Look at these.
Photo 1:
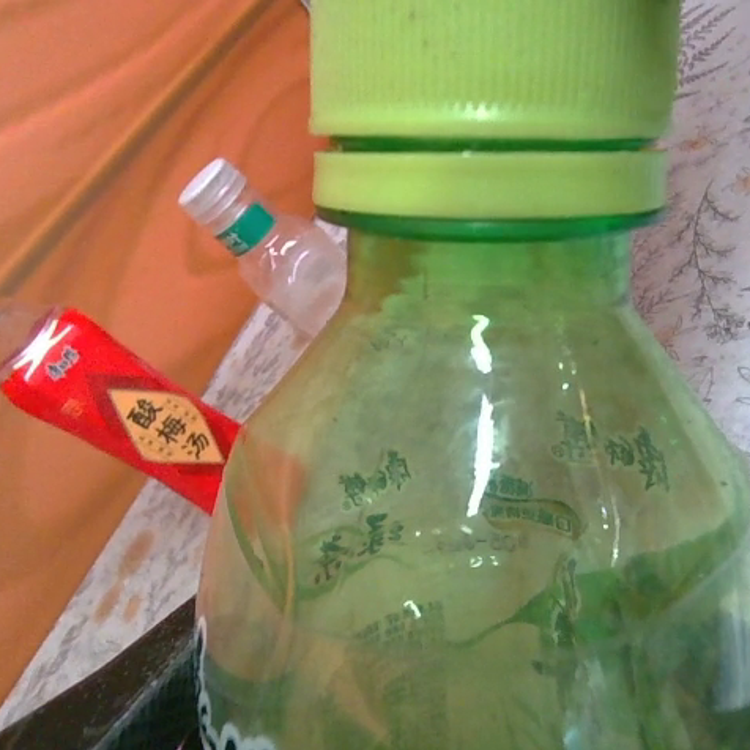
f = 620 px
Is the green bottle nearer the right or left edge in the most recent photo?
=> right
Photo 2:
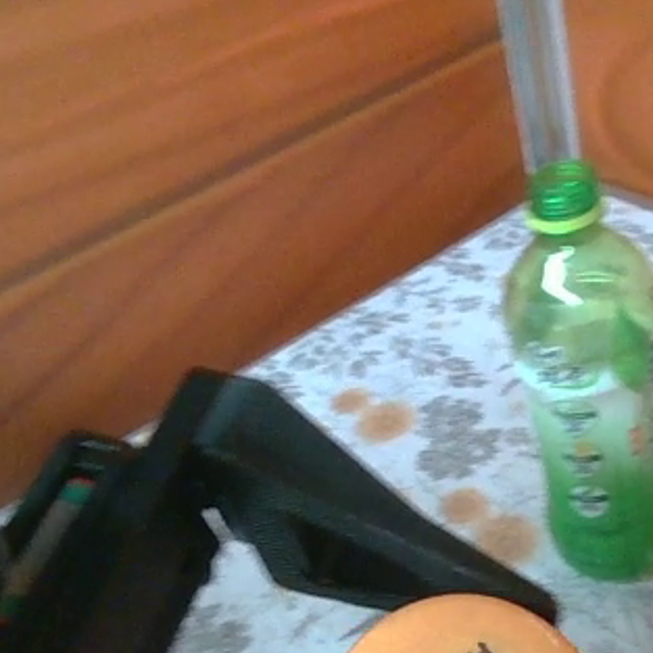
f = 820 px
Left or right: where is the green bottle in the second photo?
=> right
